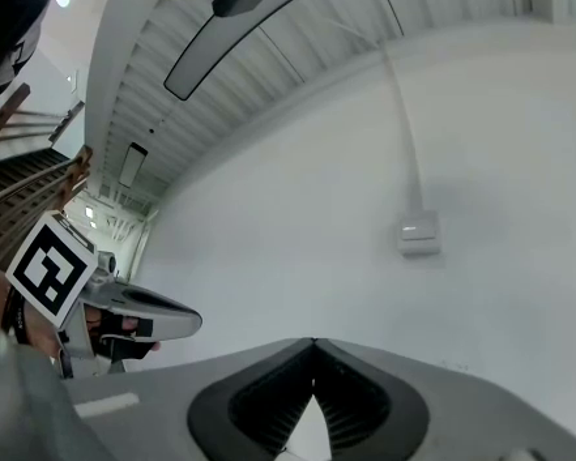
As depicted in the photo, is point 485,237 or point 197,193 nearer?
point 485,237

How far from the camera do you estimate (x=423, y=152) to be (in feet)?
1.420

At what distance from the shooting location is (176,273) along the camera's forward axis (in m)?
1.218

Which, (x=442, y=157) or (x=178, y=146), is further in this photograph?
(x=178, y=146)

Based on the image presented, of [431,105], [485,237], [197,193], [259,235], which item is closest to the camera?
[485,237]

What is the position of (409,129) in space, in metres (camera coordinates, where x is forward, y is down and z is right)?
(0.489, -0.309, 0.351)

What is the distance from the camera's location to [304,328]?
47.2cm

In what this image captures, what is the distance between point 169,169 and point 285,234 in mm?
2537

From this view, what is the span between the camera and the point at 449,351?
24.6cm

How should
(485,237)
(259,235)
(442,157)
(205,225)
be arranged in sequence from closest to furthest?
(485,237)
(442,157)
(259,235)
(205,225)

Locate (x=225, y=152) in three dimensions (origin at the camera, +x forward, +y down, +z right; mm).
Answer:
(1515, -619, -503)

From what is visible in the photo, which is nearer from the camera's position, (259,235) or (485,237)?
(485,237)

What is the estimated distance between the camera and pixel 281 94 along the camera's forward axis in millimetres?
1336

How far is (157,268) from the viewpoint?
1615 mm

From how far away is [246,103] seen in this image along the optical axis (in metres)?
1.463

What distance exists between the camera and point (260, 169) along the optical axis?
0.973 m

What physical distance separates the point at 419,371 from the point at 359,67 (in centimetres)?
123.2

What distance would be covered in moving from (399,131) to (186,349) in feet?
4.133

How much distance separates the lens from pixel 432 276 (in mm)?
322

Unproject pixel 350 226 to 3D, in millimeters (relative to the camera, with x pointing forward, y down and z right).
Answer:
(502, -12, 164)

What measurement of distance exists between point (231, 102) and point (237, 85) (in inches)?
6.84

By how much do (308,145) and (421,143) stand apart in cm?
44.7

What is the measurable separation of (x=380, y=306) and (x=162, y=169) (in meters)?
2.999
